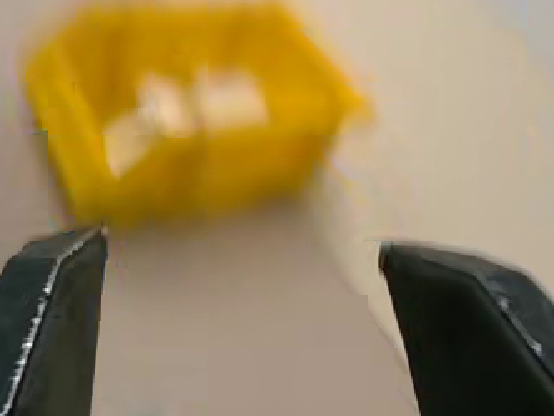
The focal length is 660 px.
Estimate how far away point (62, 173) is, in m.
0.339
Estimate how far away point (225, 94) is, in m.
0.416
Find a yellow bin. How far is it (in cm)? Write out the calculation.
Location: (190, 99)
Edge pixels: (34, 123), (349, 81)
Apparent span = √((349 - 34)² + (123 - 81)²) = 318 px
Real span ≈ 18.0 cm
Distance = focal length · real span / apparent span = 660 · 18.0 / 318 = 37.4 cm
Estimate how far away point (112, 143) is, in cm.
34.8
